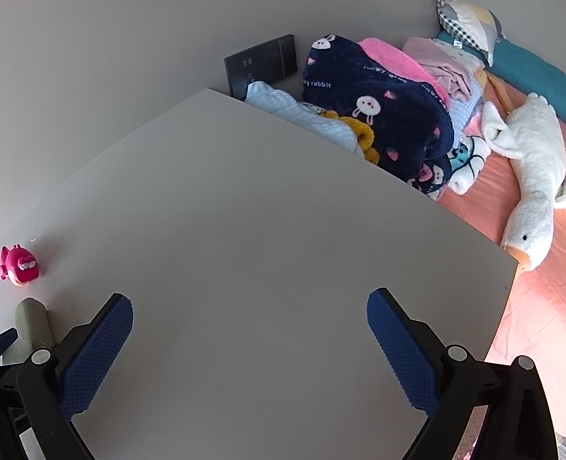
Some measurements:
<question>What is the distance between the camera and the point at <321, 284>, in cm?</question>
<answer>22.2 centimetres or so.</answer>
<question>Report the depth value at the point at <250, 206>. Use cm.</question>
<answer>27.0 centimetres, roughly.</answer>
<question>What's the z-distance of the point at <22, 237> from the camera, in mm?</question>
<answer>That's 251 millimetres.</answer>
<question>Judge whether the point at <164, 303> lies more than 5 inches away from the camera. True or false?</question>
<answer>true</answer>
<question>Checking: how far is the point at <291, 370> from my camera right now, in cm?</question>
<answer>18.5 centimetres or so.</answer>
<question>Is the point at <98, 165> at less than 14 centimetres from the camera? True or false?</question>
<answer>false</answer>
